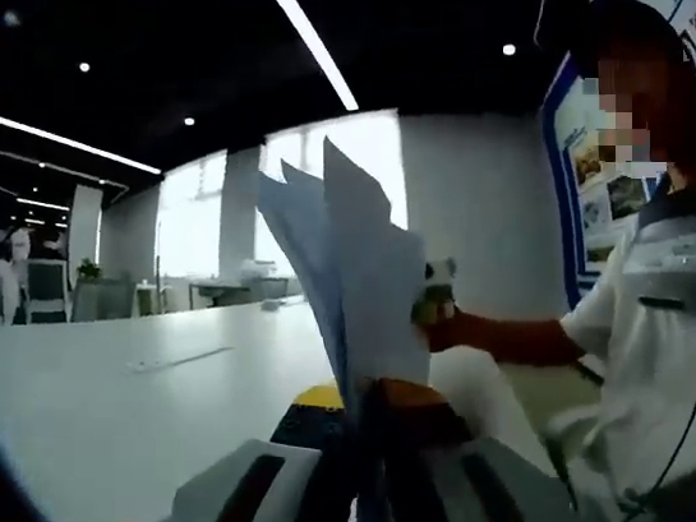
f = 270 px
Give me the range from the camera to the spot at (446, 241). Round it. Answer in a sentence.
The camera is 243 cm from the spot at (446, 241).
Find the distance between the spot at (233, 415) and the camera. Round it. Tell me briefly.
28 cm or so.
Between the spot at (446, 241) and the spot at (474, 144), what's the distance? Round it. Tell me briefly.
Straight line: 107 cm.
distance the spot at (233, 415) and the spot at (436, 194)
Round it. Tell me briefly.
Just about 256 cm.
camera distance: the spot at (305, 387) less than the spot at (212, 230)?
yes
which is nearer, the spot at (436, 194) or the spot at (275, 157)
Tell me briefly.
Going with the spot at (436, 194).
